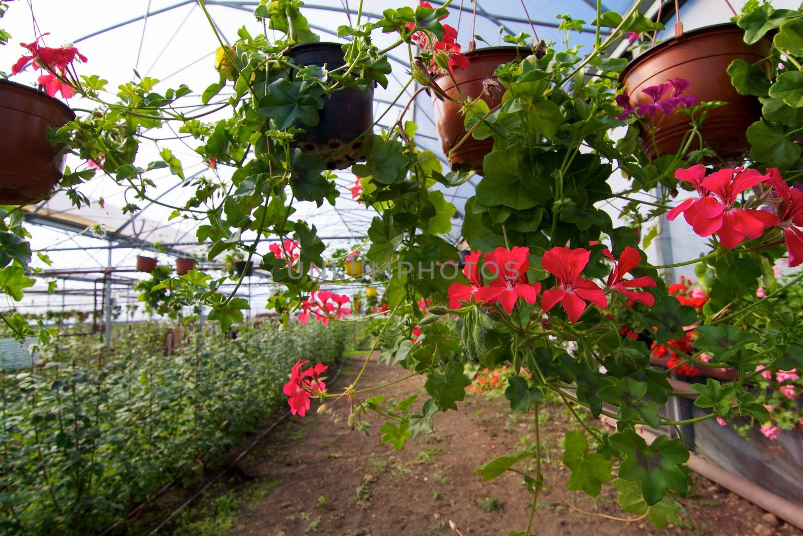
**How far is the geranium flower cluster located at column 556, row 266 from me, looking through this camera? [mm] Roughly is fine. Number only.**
317

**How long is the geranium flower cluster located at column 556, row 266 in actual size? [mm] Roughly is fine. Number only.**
122

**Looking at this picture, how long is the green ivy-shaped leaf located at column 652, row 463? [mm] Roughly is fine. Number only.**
60

